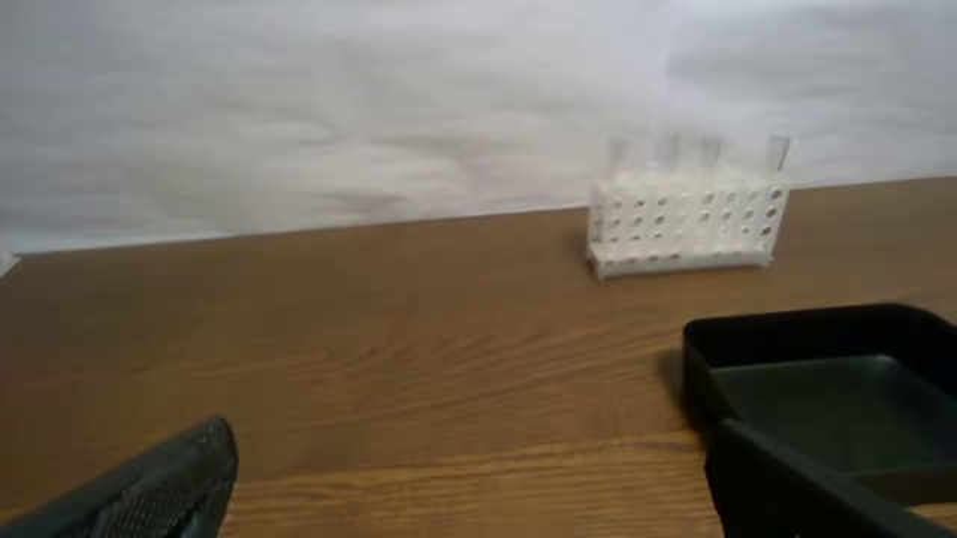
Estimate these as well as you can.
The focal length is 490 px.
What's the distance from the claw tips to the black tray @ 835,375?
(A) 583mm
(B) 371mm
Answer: B
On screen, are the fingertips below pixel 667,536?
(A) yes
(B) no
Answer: B
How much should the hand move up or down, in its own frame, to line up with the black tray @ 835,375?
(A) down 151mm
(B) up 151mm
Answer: A
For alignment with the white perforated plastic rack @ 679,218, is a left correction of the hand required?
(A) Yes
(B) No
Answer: B
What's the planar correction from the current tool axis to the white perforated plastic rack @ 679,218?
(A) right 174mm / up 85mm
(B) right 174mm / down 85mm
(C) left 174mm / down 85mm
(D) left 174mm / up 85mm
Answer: B
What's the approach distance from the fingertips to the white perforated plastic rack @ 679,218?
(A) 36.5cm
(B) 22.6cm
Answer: A
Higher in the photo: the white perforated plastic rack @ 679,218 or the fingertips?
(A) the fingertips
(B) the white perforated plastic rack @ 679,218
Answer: B
